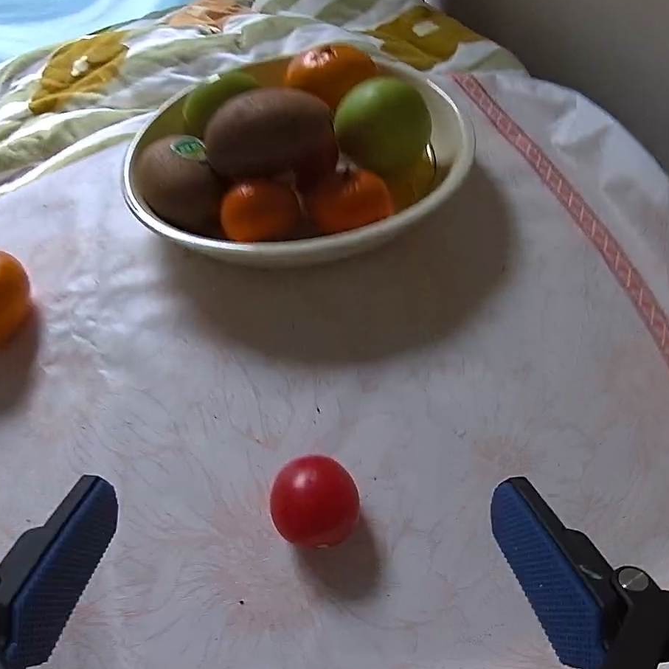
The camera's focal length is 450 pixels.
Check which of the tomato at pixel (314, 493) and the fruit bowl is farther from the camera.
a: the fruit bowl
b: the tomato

a: the fruit bowl

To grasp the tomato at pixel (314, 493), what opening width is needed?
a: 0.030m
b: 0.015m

a: 0.030m

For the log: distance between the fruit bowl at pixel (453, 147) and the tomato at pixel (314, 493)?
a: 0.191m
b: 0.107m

a: 0.191m

